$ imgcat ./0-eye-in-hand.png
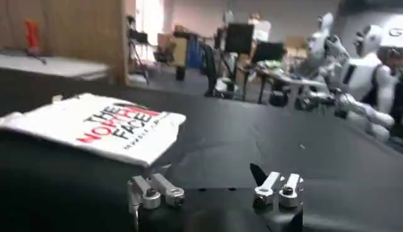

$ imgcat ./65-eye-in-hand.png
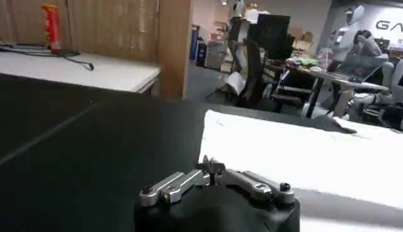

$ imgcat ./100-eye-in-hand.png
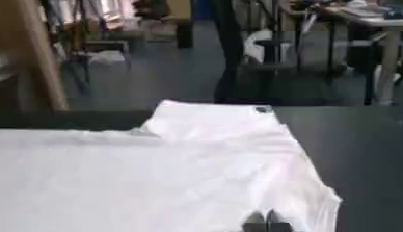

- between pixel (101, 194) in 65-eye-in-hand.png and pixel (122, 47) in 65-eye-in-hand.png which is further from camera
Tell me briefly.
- Looks like pixel (122, 47) in 65-eye-in-hand.png.
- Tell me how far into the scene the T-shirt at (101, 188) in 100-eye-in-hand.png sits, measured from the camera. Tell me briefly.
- 0.37 metres from the camera.
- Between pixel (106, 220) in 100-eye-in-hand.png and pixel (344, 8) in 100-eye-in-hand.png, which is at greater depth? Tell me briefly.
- I think pixel (344, 8) in 100-eye-in-hand.png.
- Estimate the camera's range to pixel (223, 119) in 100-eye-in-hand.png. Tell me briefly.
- About 0.52 metres from the camera.
